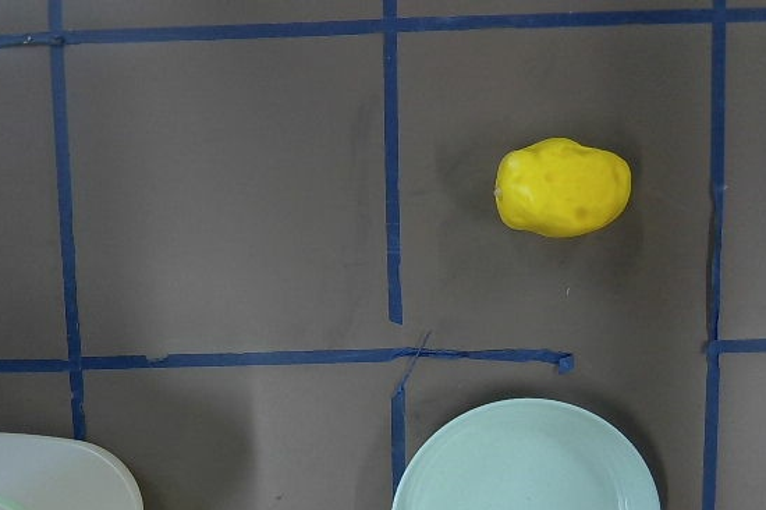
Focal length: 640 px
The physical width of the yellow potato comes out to 0.091m.
